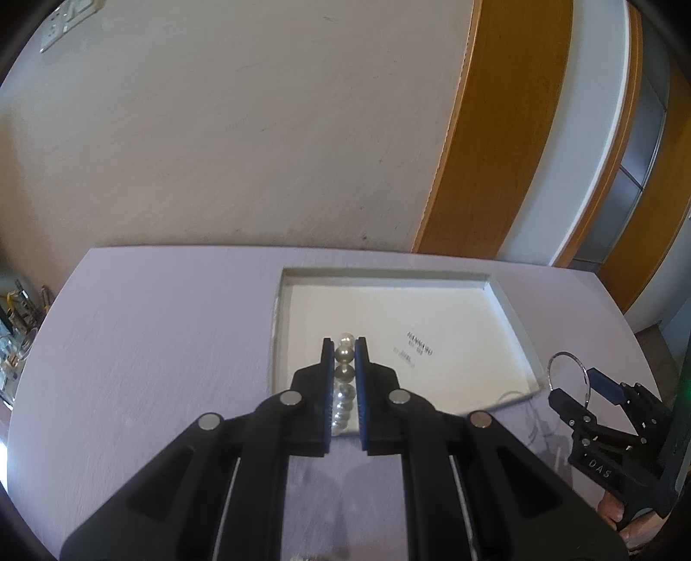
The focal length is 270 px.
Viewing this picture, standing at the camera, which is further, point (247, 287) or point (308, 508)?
point (247, 287)

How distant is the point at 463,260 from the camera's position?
41.5 cm

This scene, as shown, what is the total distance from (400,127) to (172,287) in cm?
35.9

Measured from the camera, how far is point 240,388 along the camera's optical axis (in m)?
0.224

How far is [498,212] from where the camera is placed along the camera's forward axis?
14.19 inches

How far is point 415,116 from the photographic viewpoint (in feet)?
0.898

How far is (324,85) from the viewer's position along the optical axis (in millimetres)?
244

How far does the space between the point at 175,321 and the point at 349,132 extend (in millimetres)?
309

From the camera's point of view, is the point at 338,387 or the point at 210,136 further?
the point at 210,136

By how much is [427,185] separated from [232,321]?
1.020ft

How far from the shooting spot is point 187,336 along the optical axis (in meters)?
0.252

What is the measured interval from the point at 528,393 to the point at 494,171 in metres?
0.296

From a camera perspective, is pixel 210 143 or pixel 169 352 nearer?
pixel 169 352

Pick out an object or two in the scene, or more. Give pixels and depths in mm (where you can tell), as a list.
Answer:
- white tray (510,322): 305 mm
- pearl bracelet (344,380)

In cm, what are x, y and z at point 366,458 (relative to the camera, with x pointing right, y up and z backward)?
(1.9, -15.2, -19.2)

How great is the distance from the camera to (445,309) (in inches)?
12.84

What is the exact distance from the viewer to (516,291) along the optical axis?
0.376 meters

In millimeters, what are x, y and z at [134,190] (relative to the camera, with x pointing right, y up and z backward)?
(-326, 144, -295)
